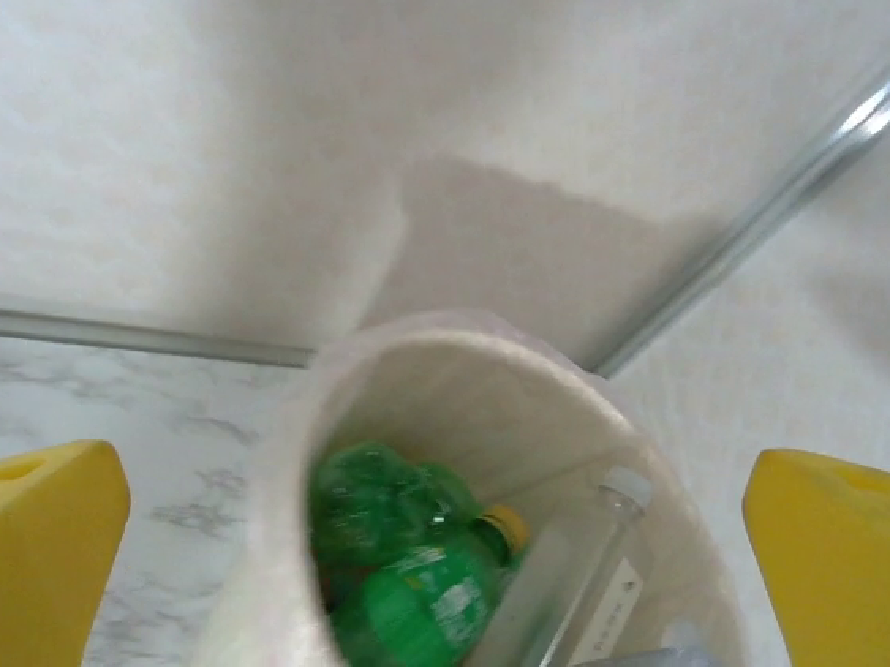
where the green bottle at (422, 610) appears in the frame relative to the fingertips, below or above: below
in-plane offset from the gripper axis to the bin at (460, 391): 16 mm right, 203 mm down
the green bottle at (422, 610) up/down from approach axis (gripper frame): 209 mm down
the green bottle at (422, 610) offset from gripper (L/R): 6 mm left
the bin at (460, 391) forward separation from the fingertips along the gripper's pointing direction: 270 mm
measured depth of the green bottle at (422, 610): 296 mm
